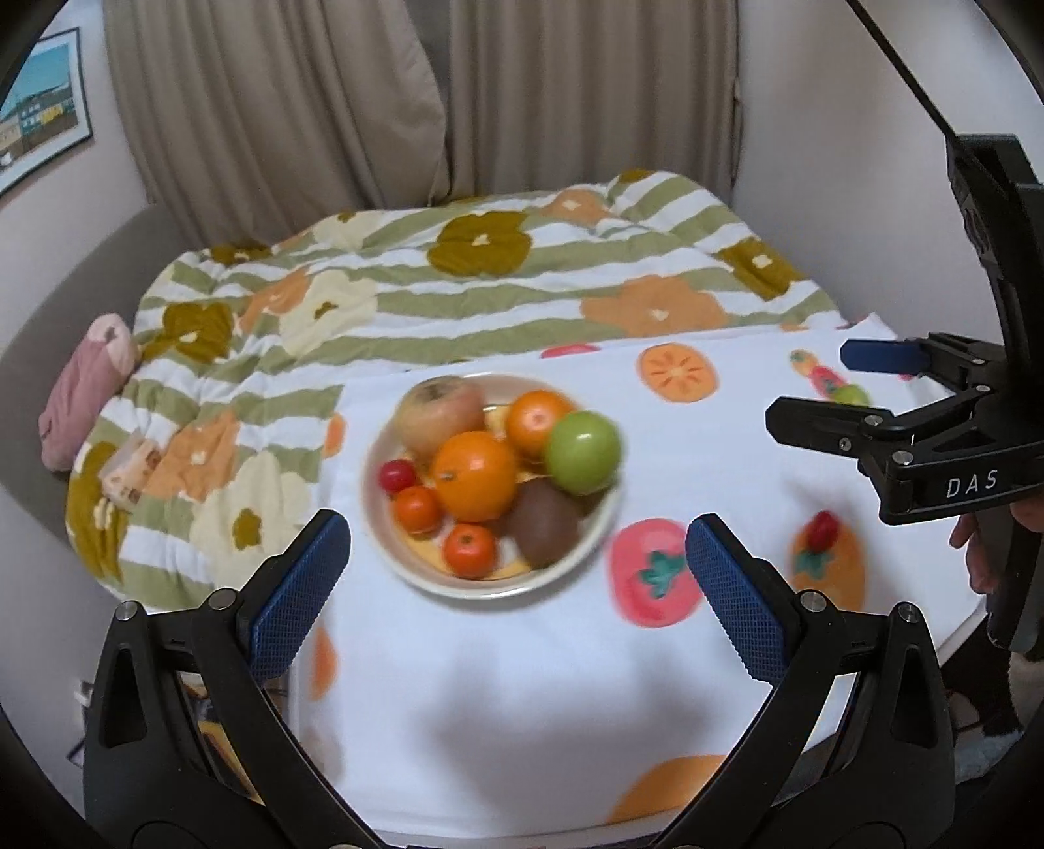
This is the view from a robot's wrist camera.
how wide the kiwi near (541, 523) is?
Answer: That'd be about 2.0 inches.
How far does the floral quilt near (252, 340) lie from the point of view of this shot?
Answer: The depth is 30.3 inches.
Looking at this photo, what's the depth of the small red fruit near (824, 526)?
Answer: Around 9.3 inches.
